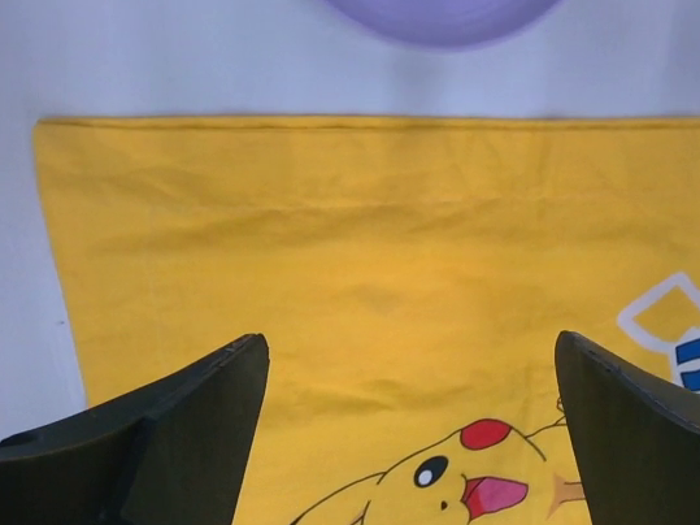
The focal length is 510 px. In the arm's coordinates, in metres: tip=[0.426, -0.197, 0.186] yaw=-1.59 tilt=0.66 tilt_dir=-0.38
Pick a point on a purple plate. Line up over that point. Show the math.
Purple plate: at (435, 7)
Going straight down, the gripper lands at: (340, 244)
Offset right in the image ≈ 0.057 m
Offset up in the image ≈ 0.130 m
Image right, in the arm's axes = (cos(yaw), sin(yaw)) = (cos(-1.59), sin(-1.59)) = (-0.019, -1.000)
Image up, in the arm's axes = (-sin(yaw), cos(yaw)) = (1.000, -0.019)
Move = offset right × image right + offset up × image up = 0.057 × (-0.019, -1.000) + 0.130 × (1.000, -0.019) = (0.129, -0.059) m
New position = tip + move = (0.426, -0.197) + (0.129, -0.059) = (0.555, -0.256) m
Distance to move = √(0.129² + (-0.059)²) = 0.142 m
Lined up before the move (within 0.02 m)? 0.142 ≥ 0.02, so no
